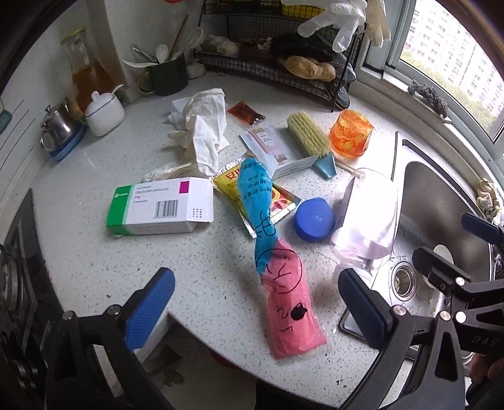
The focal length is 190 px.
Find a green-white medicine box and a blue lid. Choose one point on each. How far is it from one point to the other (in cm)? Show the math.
Green-white medicine box: pixel (164, 206), depth: about 19.3 cm
Blue lid: pixel (314, 219), depth: about 19.7 cm
Gap in the image plane: about 16.2 cm
Depth gap = 19.7 - 19.3 = 0.4 cm
Straight-line distance = sqrt(gap in the image plane^2 + depth gap^2) = sqrt(16.2^2 + 0.4^2) = 16.2 cm
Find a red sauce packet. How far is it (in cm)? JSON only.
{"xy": [246, 114], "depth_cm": 30.0}
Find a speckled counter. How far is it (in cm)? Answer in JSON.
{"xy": [94, 258], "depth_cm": 18.4}
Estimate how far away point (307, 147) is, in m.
0.244
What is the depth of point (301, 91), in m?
0.363
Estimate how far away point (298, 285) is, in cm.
14.8
